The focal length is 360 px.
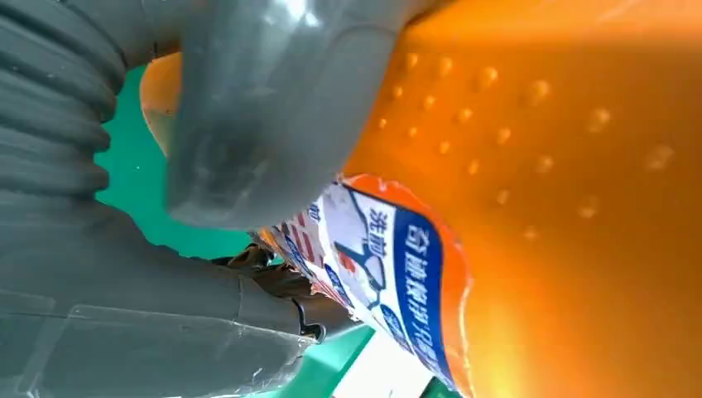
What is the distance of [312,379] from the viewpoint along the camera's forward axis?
0.593m

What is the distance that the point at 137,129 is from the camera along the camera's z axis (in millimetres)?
258

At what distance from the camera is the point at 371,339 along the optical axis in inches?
26.61

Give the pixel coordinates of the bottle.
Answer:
(539, 190)

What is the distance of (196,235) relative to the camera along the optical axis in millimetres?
330

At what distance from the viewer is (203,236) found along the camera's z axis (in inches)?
13.18

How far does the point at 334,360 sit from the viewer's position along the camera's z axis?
24.27 inches
